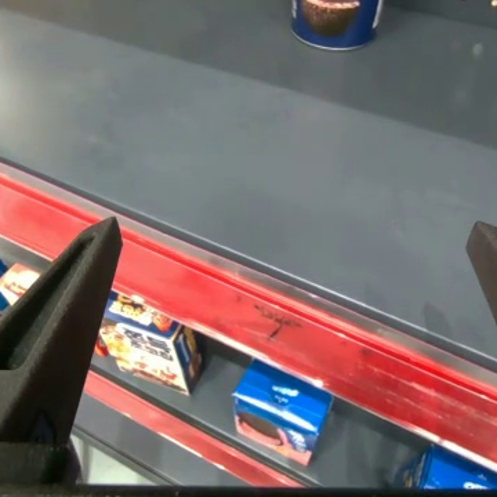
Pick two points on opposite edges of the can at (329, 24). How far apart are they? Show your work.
Actual span ≈ 6.6 cm
Edges: (291, 24), (376, 24)
Span in pixels = 376 − 291 = 85 px
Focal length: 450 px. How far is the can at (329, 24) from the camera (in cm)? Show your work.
Depth = focal length × actual span / span in pixels = 450 × 6.6 / 85 = 34.9 cm
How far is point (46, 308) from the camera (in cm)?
8.9
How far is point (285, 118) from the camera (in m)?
0.30
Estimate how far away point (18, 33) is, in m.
0.36
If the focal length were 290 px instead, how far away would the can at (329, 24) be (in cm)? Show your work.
Depth = focal length × actual span / span in pixels = 290 × 6.6 / 85 = 22.5 cm
